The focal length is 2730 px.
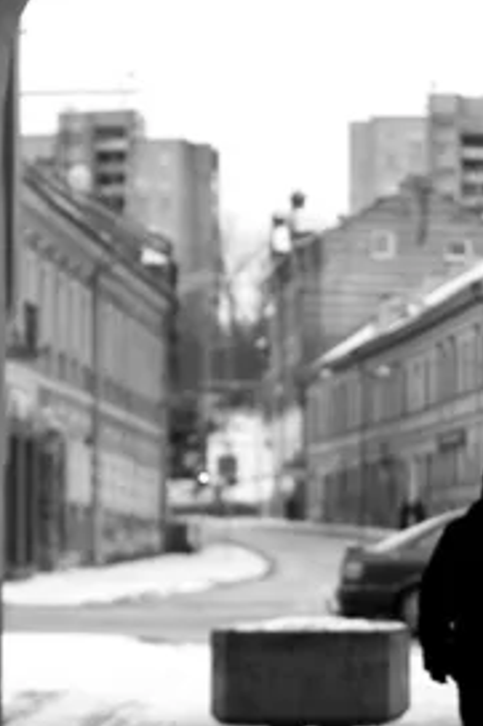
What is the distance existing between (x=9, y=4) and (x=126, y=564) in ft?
147

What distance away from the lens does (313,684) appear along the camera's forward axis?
1643 centimetres

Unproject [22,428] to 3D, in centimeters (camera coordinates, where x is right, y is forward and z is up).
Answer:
(-374, 4683, -112)

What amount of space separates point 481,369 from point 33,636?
46470mm

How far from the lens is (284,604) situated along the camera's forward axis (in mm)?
38343

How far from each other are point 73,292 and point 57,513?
15.9 ft

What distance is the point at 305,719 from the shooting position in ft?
54.0

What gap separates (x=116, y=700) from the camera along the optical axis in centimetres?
1913

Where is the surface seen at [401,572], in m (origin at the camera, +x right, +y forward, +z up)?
(1.66, 28.24, -2.17)

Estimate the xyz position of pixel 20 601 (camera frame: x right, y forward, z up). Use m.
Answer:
(-3.10, 38.24, -3.34)

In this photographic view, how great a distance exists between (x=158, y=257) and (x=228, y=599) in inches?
1163

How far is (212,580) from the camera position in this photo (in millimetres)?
48852

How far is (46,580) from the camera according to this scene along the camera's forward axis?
4593cm

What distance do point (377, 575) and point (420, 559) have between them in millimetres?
509

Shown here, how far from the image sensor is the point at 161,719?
17.9 meters

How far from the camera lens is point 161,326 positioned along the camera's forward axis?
222ft

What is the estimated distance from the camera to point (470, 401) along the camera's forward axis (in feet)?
246
